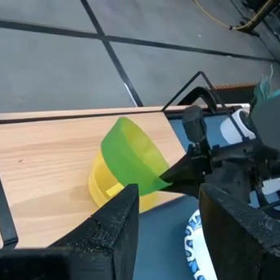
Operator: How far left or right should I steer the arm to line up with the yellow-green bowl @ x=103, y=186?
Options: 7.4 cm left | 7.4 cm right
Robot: 7.4 cm left
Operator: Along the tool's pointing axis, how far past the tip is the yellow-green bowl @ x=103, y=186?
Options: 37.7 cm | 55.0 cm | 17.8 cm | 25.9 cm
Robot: 25.9 cm
